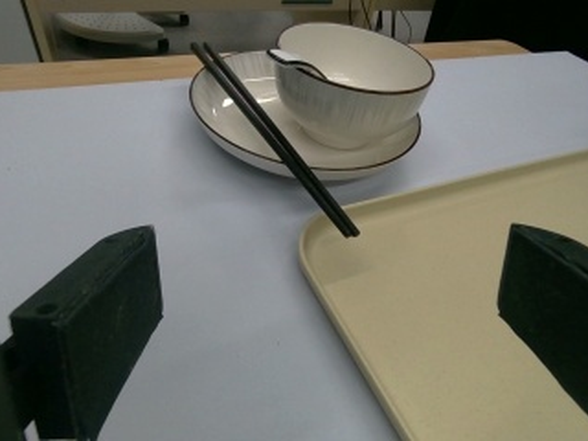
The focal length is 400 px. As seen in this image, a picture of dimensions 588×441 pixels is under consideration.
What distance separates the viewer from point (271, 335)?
199 millimetres

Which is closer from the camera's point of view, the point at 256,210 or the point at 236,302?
the point at 236,302

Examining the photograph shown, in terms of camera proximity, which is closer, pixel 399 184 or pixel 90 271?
pixel 90 271

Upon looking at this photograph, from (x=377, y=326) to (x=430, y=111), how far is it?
0.264m

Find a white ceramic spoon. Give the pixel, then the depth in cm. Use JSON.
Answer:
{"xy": [294, 61], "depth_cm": 22.8}

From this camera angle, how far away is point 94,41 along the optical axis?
1670 mm

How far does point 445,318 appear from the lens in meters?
0.219

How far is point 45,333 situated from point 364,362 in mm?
149

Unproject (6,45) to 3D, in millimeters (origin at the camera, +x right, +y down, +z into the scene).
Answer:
(-792, -484, 1080)

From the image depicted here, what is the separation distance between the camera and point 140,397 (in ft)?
0.555

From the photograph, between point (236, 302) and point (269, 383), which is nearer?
point (269, 383)

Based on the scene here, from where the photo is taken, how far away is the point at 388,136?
0.291m

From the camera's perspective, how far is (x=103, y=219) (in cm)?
23.6

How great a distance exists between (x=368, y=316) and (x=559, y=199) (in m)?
0.212

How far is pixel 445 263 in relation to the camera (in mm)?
249

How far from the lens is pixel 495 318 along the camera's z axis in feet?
0.736

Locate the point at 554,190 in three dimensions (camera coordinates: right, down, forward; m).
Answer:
(0.212, -0.025, 0.325)

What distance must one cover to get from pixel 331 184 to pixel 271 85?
125 millimetres
